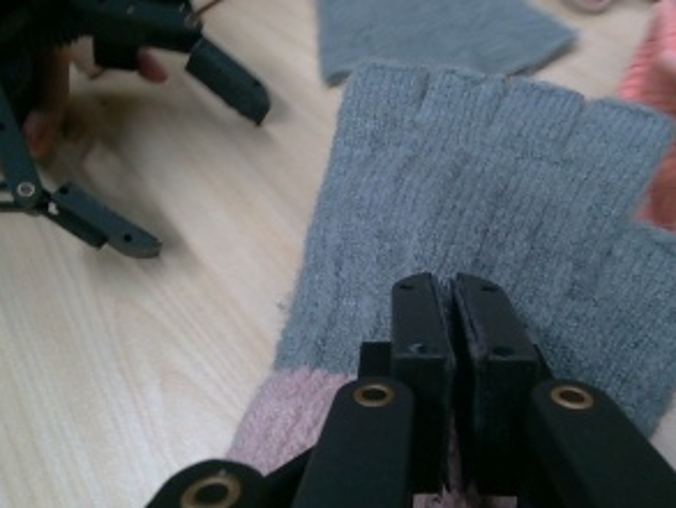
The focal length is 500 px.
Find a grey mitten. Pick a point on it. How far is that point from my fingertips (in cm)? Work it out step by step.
Where the fingertips would meet: at (432, 315), depth ≈ 11.2 cm
Grey mitten: at (478, 35), depth ≈ 24.3 cm
Ahead = object depth - fingertip depth = 24.3 - 11.2 = 13.1 cm
Right of the fingertips ≈ 3.3 cm
Down from the fingertips ≈ -12.7 cm
Total distance = √(ahead² + right² + down²) = √(13.1² + 3.3² + (-12.7)²) = 18.5 cm
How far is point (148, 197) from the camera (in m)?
0.232
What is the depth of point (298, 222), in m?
0.209
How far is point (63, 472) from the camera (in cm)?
17.6
